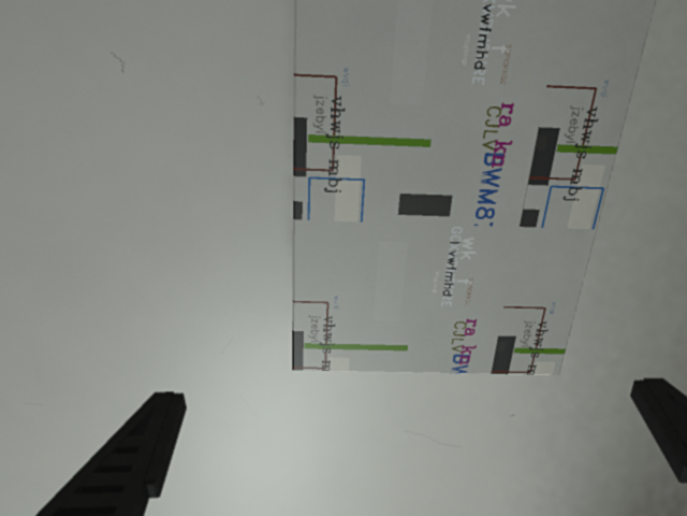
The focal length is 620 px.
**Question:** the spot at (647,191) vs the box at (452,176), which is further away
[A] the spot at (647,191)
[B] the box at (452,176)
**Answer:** A

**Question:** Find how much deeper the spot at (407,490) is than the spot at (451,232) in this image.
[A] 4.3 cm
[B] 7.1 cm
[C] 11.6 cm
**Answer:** C

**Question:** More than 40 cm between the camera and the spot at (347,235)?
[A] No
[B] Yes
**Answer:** A

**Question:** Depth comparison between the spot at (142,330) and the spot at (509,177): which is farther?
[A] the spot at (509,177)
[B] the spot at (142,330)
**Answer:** B

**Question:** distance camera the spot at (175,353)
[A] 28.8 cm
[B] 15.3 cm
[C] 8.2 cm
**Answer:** A

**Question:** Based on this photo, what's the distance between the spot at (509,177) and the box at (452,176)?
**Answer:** 1.9 cm

